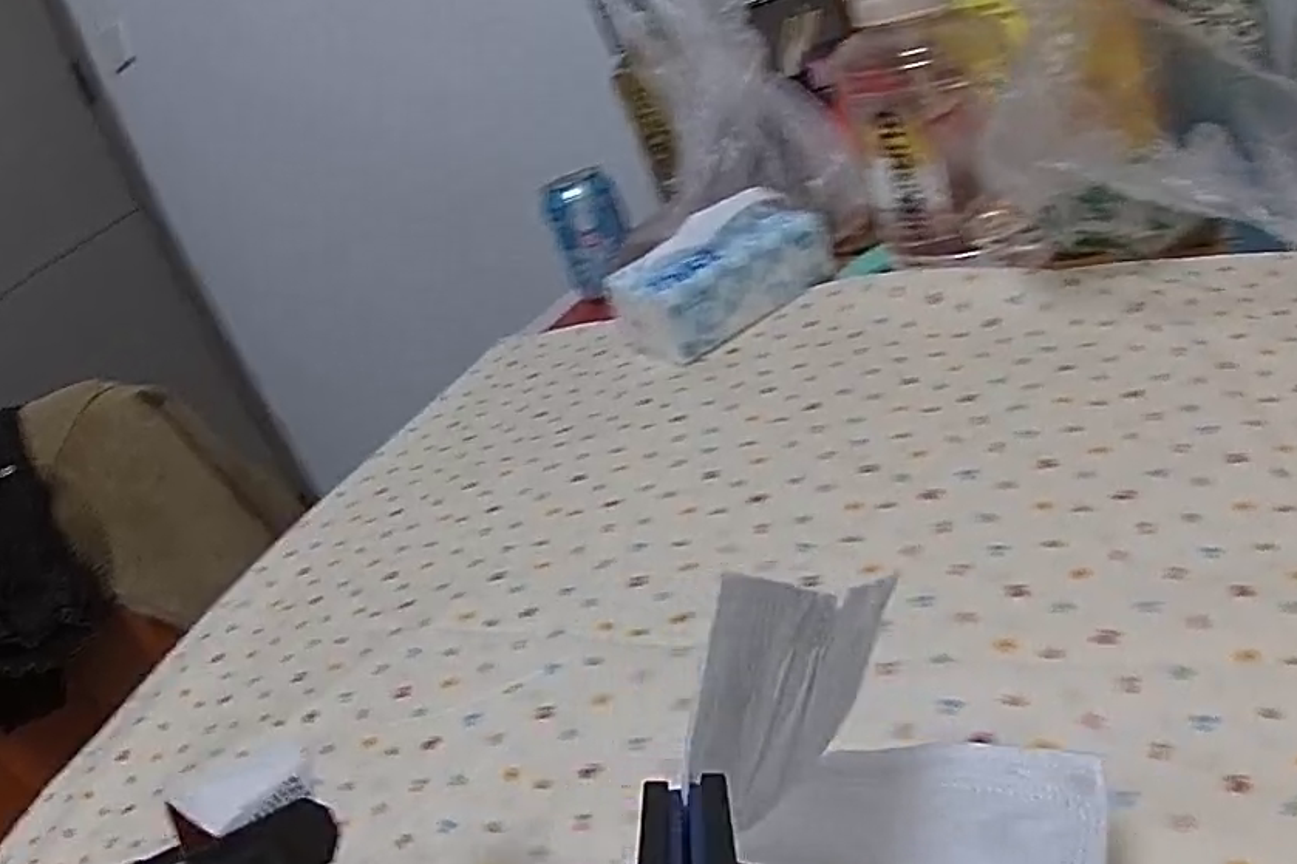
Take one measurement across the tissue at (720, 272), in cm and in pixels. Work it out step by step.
Physical size ~ 8.5 cm
Edges: (688, 220), (752, 324)
Size in pixels = sqrt((752 - 688)**2 + (324 - 220)**2) = 122 px
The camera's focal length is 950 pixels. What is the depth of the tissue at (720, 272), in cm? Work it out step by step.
Depth = focal length * physical size / size in pixels = 950 * 8.5 / 122 = 66.2 cm
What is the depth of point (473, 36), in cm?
115.3
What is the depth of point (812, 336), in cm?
60.7
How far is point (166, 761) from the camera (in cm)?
46.8
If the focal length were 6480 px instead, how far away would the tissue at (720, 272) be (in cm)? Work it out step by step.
Depth = focal length * physical size / size in pixels = 6480 * 8.5 / 122 = 451.5 cm
